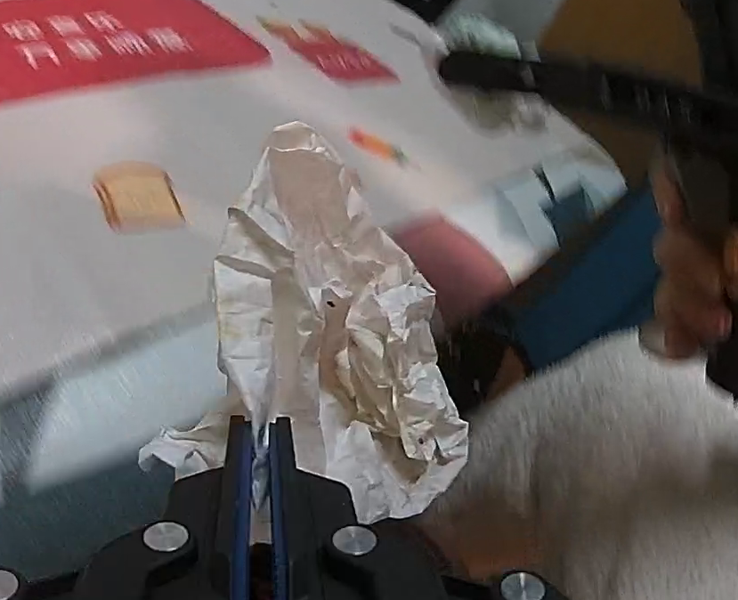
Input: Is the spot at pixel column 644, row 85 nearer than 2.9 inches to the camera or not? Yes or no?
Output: No.
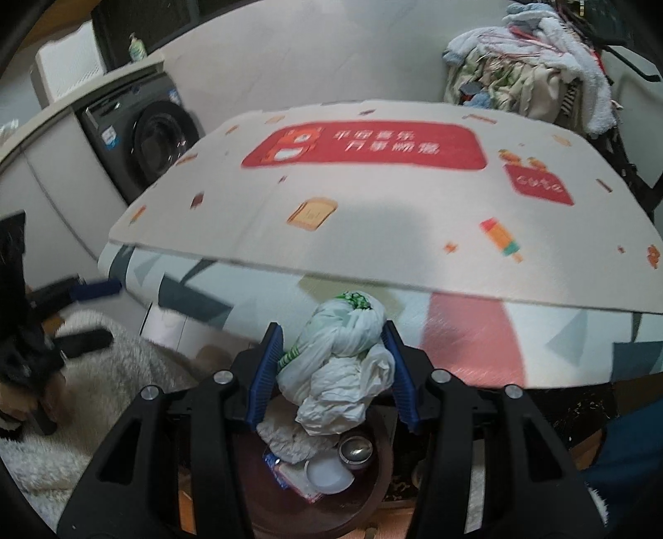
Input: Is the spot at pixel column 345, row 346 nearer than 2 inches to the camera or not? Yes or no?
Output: No.
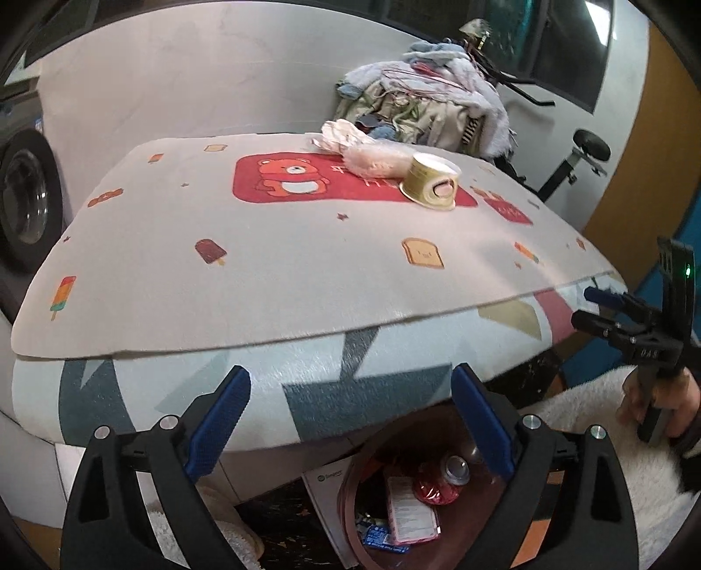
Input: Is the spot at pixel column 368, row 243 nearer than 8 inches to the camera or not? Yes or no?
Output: No.
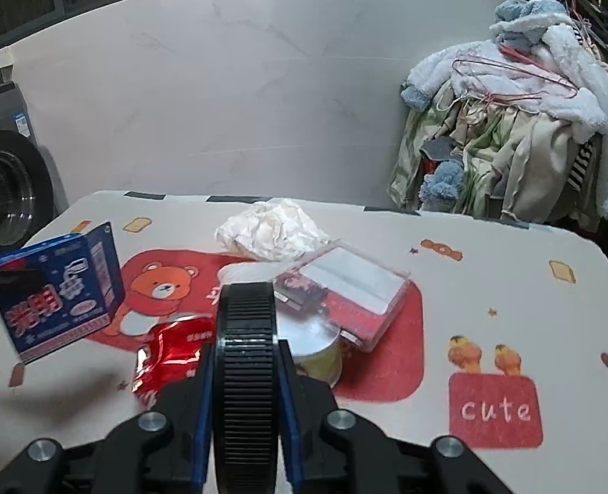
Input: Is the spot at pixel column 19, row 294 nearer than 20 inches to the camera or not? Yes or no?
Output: Yes.
